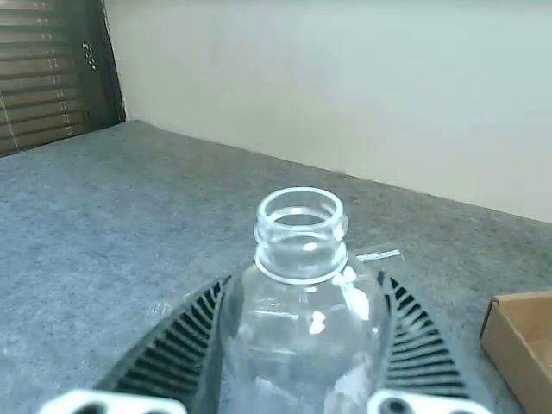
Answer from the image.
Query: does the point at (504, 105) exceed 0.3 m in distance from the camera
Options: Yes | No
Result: Yes
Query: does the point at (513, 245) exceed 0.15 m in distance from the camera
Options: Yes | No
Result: Yes
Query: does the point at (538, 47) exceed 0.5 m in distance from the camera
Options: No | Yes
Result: No
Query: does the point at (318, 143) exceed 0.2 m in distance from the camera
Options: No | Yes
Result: Yes
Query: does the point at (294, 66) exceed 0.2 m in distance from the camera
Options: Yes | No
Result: Yes
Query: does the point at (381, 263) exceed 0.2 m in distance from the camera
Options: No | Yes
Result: Yes
